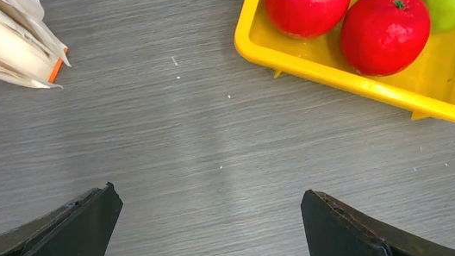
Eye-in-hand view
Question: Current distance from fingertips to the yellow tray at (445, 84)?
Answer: 13 inches

